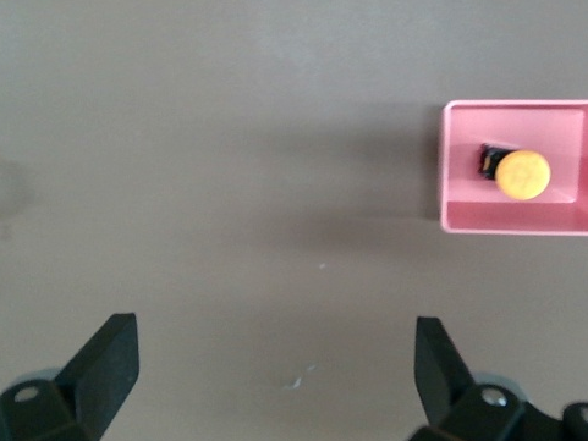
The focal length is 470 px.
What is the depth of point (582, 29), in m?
0.422
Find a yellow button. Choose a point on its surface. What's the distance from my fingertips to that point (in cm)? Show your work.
Where the fingertips would meet: pixel (281, 329), depth ≈ 16.4 cm
Yellow button: pixel (522, 174), depth ≈ 35.8 cm
Forward = object depth − fingertip depth = 35.8 − 16.4 = 19.4 cm
Right of the fingertips ≈ 17.0 cm
Down from the fingertips ≈ -4.7 cm
Distance = √(forward² + right² + down²) = √(19.4² + 17.0² + (-4.7)²) = 26.2 cm
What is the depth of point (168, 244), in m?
0.491
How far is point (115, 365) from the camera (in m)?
0.132
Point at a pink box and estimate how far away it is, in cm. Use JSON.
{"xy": [584, 137], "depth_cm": 43.1}
